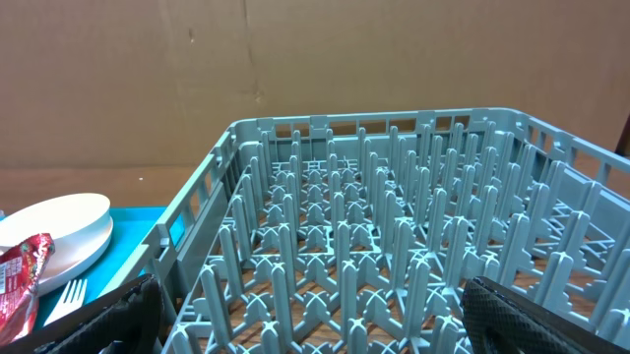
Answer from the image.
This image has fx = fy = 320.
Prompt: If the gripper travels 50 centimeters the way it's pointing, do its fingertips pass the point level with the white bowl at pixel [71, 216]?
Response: Yes

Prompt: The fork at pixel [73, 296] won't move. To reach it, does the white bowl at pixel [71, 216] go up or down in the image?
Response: down

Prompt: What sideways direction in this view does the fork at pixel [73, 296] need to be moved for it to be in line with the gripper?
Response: right

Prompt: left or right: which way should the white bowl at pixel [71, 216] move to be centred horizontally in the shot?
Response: right

